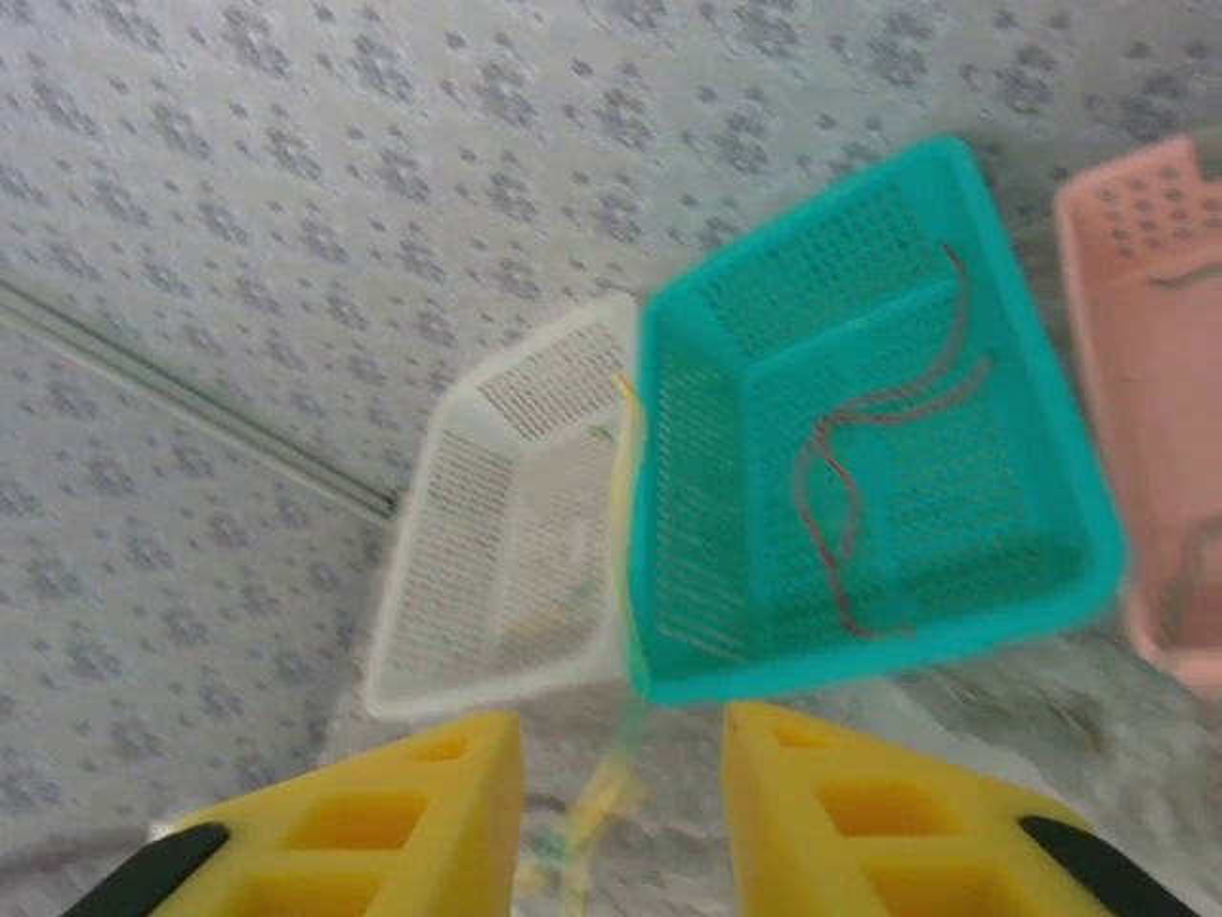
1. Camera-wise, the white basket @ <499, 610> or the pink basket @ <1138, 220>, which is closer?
the pink basket
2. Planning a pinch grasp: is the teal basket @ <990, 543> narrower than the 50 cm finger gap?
yep
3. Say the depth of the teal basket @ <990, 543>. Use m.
0.44 m
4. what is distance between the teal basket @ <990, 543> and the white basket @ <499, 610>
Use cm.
43 cm
